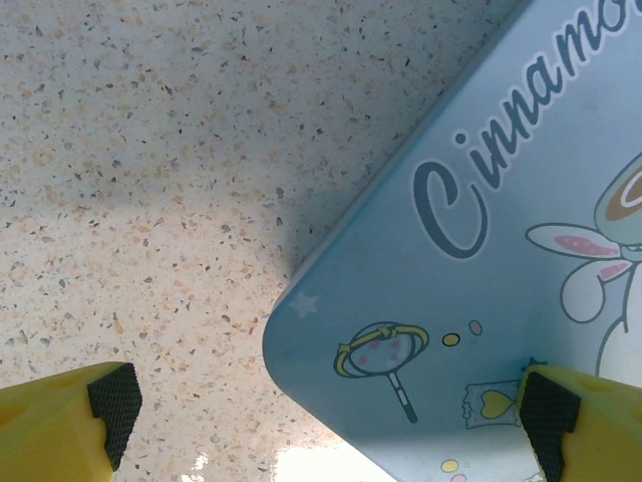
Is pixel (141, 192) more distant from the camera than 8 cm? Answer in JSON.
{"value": true}

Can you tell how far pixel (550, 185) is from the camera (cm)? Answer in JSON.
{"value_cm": 10.5}

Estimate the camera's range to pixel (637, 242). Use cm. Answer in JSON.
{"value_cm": 10.8}

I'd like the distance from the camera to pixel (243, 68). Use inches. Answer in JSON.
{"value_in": 6.2}

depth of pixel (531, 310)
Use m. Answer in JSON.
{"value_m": 0.109}

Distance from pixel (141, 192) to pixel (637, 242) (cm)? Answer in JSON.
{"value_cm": 17.2}

